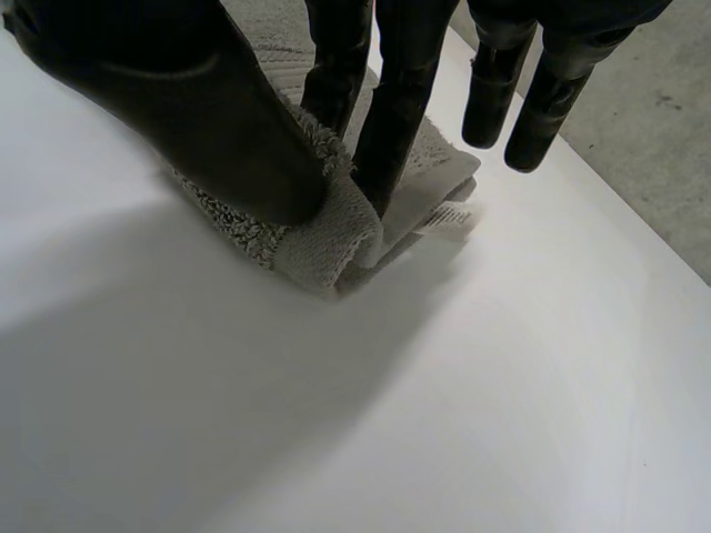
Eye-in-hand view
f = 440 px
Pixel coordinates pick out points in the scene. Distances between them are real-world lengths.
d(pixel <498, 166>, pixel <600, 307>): 17.6cm
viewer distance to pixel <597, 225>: 49.5cm
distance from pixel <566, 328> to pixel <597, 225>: 18.0cm
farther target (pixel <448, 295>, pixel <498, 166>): pixel <498, 166>
